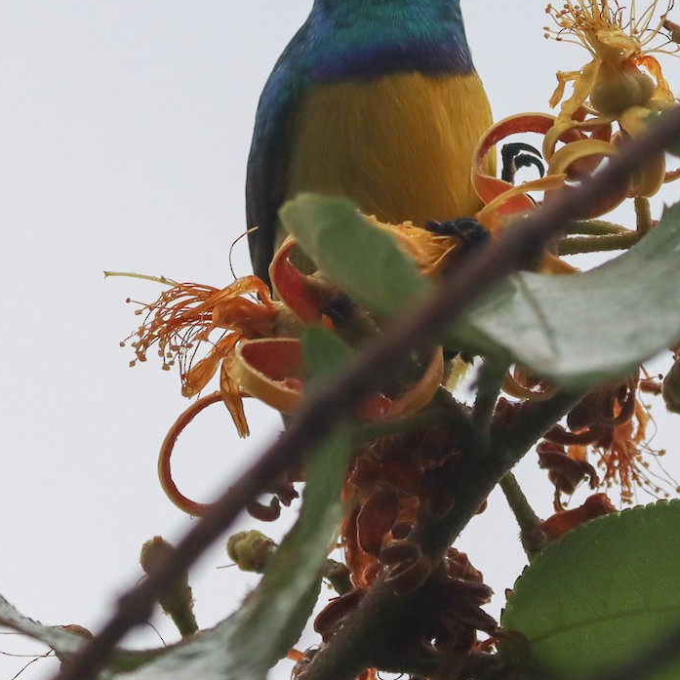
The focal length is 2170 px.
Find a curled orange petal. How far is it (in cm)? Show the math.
Location: (168, 451)
Edges: (176, 505), (199, 398)
Size in pixels = √((199 - 176)² + (505 - 398)²) = 109 px
True size ≈ 1.8 cm
Depth = focal length × true size / size in pixels = 2170 × 1.8 / 109 = 35.8 cm
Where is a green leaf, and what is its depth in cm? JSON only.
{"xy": [583, 300], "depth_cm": 28.1}
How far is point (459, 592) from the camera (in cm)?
33.2
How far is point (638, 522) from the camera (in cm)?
34.0
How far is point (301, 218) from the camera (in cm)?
29.0
